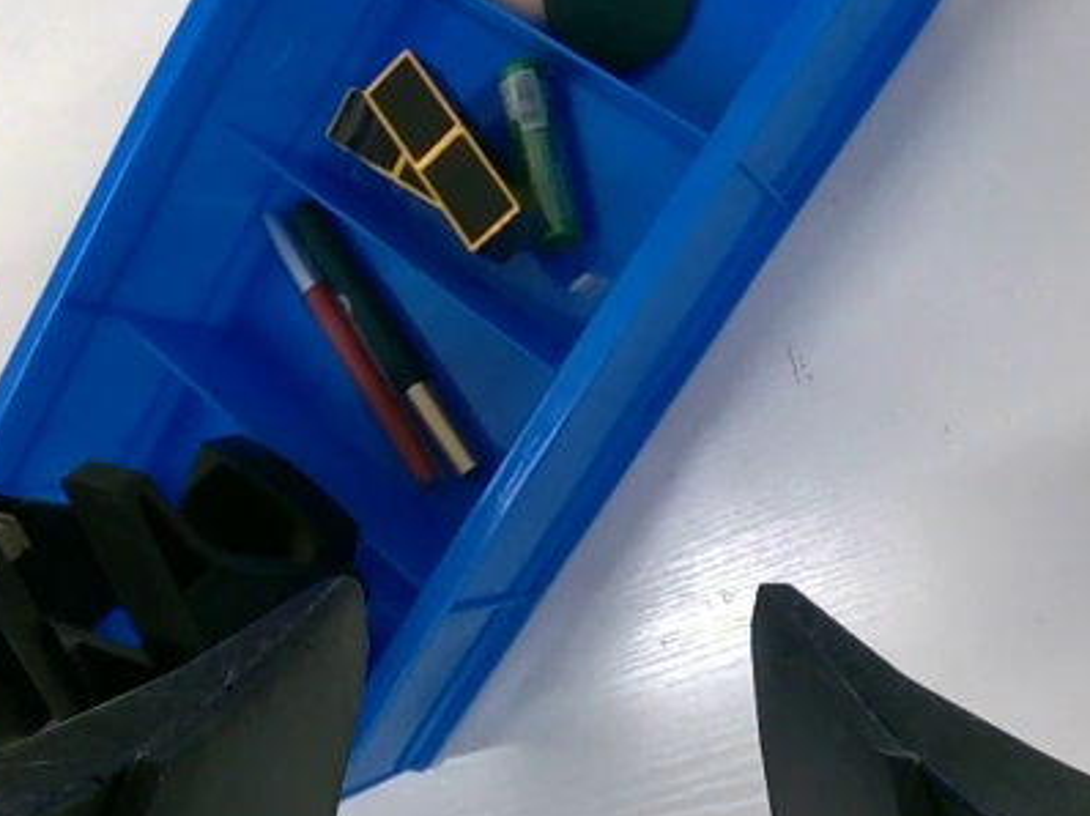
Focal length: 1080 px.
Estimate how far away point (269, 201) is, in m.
0.425
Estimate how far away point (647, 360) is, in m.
0.341
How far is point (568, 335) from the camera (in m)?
0.384
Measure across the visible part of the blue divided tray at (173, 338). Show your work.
Actual span ≈ 20.4 cm
Opposite edges: (191, 11), (702, 350)
Span in the image = sqrt((702 - 191)^2 + (350 - 11)^2) = 613 px
